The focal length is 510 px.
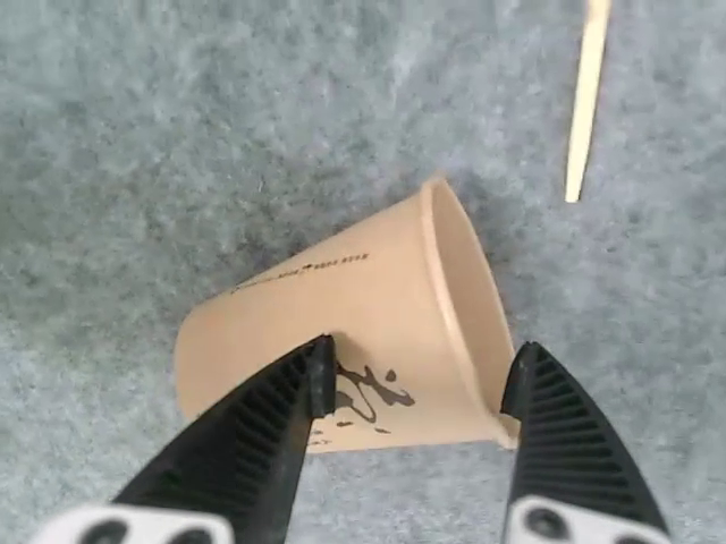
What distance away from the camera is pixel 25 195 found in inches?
6.97

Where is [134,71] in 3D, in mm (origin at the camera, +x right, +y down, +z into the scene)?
(-68, -61, 157)

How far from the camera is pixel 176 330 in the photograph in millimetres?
204

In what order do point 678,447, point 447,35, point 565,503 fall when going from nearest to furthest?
point 565,503, point 447,35, point 678,447

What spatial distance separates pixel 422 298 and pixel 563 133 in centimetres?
8.5

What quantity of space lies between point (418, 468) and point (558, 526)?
17.2 cm

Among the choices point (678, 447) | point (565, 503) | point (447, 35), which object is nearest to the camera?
point (565, 503)

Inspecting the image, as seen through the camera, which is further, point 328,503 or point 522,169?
point 328,503

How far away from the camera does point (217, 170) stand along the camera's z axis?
0.562ft

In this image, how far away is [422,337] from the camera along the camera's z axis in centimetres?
12.9

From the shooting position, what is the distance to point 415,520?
0.826 ft

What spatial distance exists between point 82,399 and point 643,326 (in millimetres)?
232

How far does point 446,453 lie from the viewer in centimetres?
23.7

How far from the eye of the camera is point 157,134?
0.543 feet

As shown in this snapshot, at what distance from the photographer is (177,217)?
18.0 centimetres

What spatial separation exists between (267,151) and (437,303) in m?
0.081

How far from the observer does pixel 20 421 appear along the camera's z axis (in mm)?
217

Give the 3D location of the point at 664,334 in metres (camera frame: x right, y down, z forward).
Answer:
(0.124, 0.025, 0.209)

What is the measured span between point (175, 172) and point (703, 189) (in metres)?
0.184

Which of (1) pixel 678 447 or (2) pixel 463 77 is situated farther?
(1) pixel 678 447

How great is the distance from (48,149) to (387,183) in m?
0.113

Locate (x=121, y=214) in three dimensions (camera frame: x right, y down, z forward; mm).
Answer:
(-83, -20, 182)

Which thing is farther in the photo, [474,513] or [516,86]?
[474,513]
